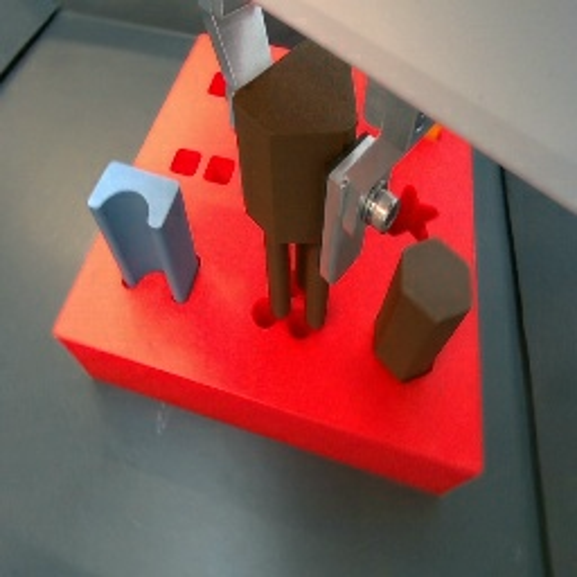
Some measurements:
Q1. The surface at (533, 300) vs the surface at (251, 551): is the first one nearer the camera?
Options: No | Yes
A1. No

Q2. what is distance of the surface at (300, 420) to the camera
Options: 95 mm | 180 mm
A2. 180 mm

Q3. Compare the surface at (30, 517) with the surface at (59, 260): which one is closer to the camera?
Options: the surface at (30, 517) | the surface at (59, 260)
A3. the surface at (30, 517)

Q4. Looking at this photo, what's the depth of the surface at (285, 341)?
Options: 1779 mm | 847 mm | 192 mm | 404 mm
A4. 192 mm

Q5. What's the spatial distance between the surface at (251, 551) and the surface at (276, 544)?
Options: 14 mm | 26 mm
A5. 14 mm

